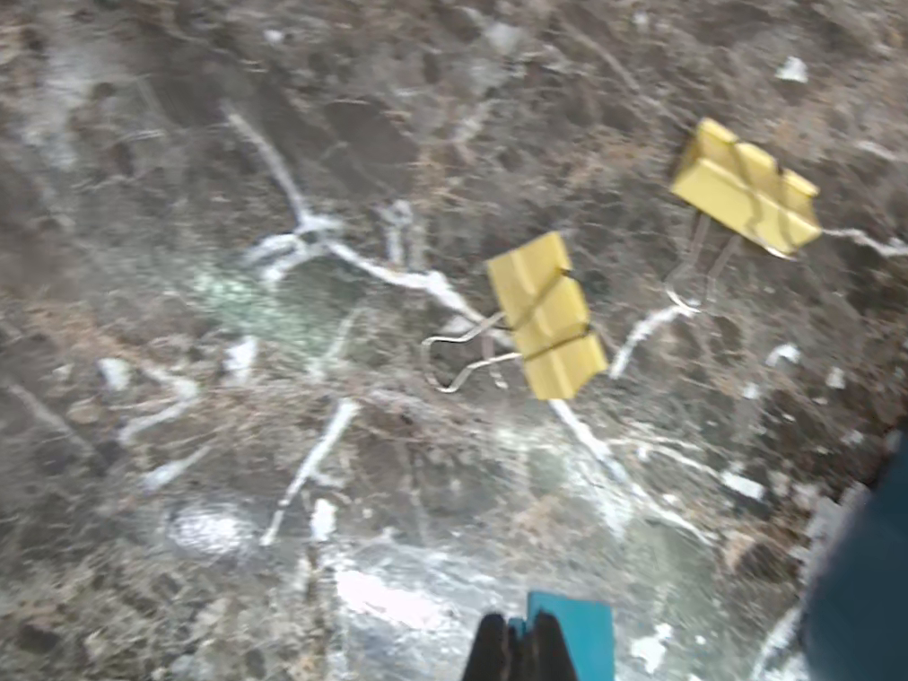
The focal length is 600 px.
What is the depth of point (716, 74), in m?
0.224
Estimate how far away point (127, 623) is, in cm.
20.4
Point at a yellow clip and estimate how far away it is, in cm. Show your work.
Location: (732, 183)
Edge pixels: (729, 228), (773, 156)
Apparent size = √((773 − 729)² + (228 − 156)²) = 84 px
Actual size ≈ 3.1 cm
Depth = focal length × actual size / apparent size = 600 × 3.1 / 84 = 22.1 cm
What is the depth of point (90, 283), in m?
0.196
